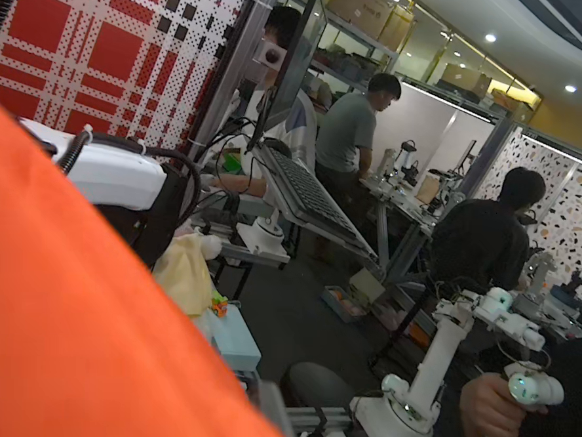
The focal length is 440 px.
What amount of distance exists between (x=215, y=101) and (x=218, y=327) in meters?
0.460

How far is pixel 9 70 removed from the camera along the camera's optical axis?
583 millimetres

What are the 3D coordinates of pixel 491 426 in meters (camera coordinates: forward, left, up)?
(0.752, -0.294, -0.286)

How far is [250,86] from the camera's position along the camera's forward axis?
2.566ft

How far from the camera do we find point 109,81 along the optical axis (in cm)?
66.2

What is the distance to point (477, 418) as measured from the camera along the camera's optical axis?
0.768 metres

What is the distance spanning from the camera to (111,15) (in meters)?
0.614

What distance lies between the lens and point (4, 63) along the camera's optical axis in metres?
0.575

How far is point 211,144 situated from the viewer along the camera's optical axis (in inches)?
30.78

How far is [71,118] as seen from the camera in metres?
0.661

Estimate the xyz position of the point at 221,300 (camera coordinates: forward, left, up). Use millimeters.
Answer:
(1010, 160, -168)

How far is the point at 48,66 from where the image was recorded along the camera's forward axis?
23.86 inches

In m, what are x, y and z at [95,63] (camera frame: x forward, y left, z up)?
(0.638, 0.307, 0.227)

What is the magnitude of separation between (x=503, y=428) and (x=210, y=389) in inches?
30.62

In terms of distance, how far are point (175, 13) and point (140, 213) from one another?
35.8 centimetres
